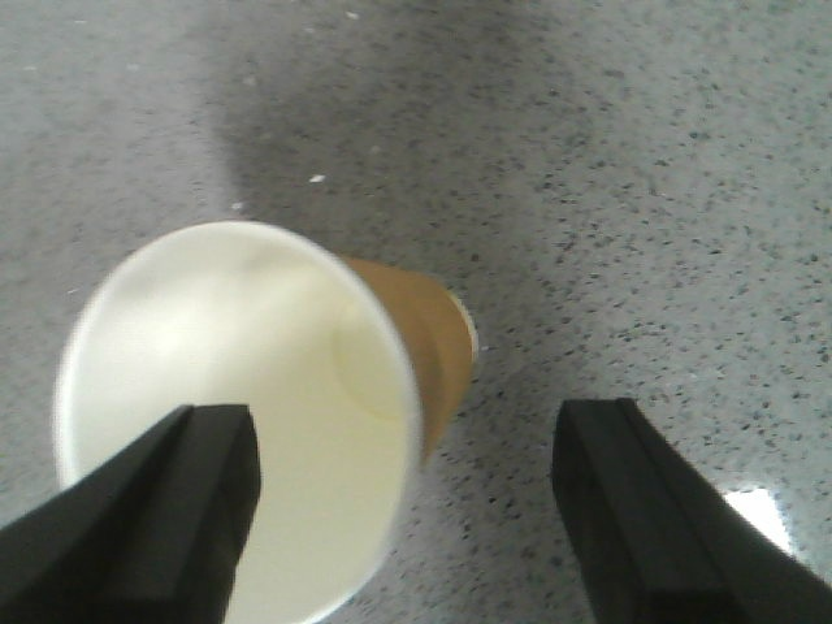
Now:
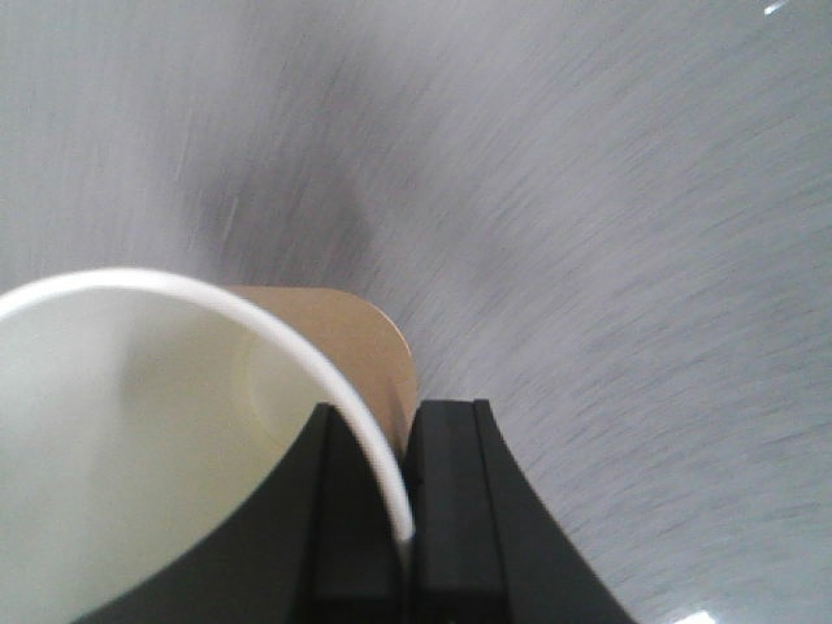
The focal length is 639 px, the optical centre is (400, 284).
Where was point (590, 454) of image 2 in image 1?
[797, 348]
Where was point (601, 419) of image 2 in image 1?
[820, 306]
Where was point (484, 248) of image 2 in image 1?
[686, 67]
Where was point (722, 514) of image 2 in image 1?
out of view
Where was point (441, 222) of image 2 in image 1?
[628, 28]
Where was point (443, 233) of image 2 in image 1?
[630, 43]
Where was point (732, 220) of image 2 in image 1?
out of view
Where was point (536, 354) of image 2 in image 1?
[740, 215]
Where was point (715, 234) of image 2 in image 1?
out of view
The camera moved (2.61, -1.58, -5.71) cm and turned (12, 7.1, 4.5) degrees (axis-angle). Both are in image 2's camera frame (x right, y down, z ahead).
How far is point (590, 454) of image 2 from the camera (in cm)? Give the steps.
Match in image 1: (797, 348)
Lens distortion: small
Without the rotation = (797, 348) rotated by (-12, -7.1, -4.5) degrees = (716, 451)
Shift in x = 716 - 590 = 126 px
Pixels from centre = 716 - 400 = 316 px
Depth = (focal length * move right - pixels from centre * move ahead) / shift = (639 * 2.61 - 316 * (-5.71)) / 126 = (1667.79 - (-1804.36)) / 126 = 3472.15 / 126 = 27.6 cm
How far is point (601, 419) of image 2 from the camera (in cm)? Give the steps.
Match in image 1: (820, 306)
Lens distortion: small
Without the rotation = (820, 306) rotated by (-12, -7.1, -4.5) degrees = (728, 408)
Shift in x = 728 - 601 = 127 px
Pixels from centre = 728 - 400 = 328 px
Depth = (focal length * move right - pixels from centre * move ahead) / shift = (639 * 2.61 - 328 * (-5.71)) / 127 = (1667.79 - (-1872.88)) / 127 = 3540.67 / 127 = 27.9 cm
